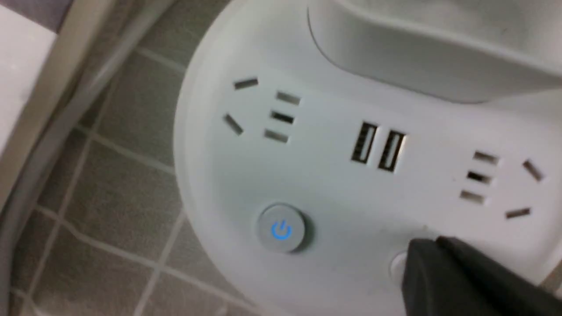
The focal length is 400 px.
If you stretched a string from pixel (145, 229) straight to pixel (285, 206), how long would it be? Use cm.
The vector from pixel (145, 229) to pixel (285, 206) has a length of 7.0 cm.
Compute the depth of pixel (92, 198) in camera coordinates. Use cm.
Measured from the camera, pixel (92, 198) is 16.5 cm away.
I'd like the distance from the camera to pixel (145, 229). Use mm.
Seen from the camera, pixel (145, 229) lies at a depth of 164 mm.
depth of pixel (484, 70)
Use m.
Pixel (484, 70) sits 0.110 m from the camera.
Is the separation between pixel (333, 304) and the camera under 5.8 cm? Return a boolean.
False
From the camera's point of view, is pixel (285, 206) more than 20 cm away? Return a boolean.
False
